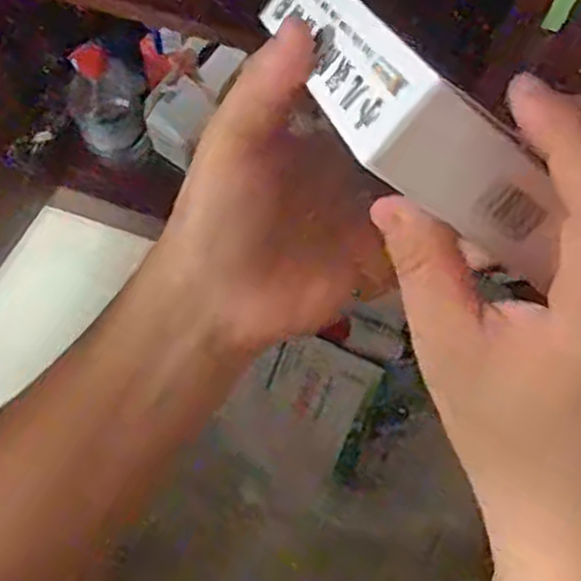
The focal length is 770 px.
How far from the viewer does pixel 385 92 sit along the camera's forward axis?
21.7 cm

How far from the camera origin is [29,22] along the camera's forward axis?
0.658m

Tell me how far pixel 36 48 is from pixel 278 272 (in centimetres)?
50.8

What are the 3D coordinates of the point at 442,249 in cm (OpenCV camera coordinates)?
(4.4, -1.2, 22.8)

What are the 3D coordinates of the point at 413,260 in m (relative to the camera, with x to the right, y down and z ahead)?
(0.036, -0.009, 0.232)

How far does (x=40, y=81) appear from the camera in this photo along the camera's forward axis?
2.314 feet

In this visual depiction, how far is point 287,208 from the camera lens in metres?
0.274

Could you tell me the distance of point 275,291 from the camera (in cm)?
28.3

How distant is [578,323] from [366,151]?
7.0 cm

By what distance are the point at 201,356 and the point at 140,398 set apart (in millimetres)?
27

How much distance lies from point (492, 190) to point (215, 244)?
0.325 feet

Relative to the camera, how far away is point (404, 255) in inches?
9.15

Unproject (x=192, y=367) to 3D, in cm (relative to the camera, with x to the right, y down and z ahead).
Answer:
(-3.5, 2.7, 28.4)

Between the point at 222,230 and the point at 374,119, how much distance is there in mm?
80

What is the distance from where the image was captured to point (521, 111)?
19.8 centimetres

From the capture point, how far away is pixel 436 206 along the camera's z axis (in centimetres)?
22.6

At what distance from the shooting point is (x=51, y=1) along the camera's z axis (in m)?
0.655
